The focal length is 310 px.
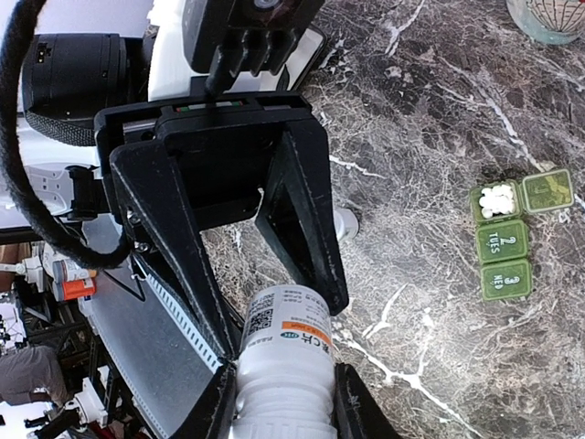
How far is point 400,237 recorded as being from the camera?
26.3 centimetres

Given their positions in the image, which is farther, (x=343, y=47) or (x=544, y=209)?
(x=343, y=47)

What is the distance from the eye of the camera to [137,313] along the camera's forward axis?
55.3cm

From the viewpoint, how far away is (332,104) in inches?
11.45

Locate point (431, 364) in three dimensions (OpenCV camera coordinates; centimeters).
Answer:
(13.8, 13.4, 24.9)

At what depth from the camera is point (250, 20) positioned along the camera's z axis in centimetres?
7.6

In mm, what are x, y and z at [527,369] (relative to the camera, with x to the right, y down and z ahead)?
(214, 131, 194)

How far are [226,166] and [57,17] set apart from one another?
0.576 m

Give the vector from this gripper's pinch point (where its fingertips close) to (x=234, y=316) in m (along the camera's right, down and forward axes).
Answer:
(-0.065, 0.075, 0.300)

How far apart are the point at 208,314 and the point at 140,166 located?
0.055 meters

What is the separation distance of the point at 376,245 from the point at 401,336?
0.295ft

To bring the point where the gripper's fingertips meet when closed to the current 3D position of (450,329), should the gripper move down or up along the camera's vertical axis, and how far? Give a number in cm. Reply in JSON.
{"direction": "down", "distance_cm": 4.5}

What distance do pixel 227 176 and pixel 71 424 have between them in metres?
1.080

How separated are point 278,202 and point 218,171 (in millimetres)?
31

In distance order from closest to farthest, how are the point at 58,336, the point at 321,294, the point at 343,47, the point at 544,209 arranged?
the point at 321,294 → the point at 544,209 → the point at 343,47 → the point at 58,336

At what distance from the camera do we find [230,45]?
84 millimetres

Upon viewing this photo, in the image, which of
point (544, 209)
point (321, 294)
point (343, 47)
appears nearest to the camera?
point (321, 294)

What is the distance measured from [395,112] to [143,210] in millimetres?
234

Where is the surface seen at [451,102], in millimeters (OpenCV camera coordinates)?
(141, -98, 226)

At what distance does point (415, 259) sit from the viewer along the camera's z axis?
0.841 feet

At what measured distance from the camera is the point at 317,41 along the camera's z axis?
0.897 feet

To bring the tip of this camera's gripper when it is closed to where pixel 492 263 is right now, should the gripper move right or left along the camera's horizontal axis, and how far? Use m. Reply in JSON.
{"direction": "right", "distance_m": 0.156}

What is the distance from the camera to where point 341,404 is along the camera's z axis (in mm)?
73

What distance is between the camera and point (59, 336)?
251.3cm

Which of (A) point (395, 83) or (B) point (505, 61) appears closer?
(B) point (505, 61)

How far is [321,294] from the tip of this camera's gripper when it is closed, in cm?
3.6
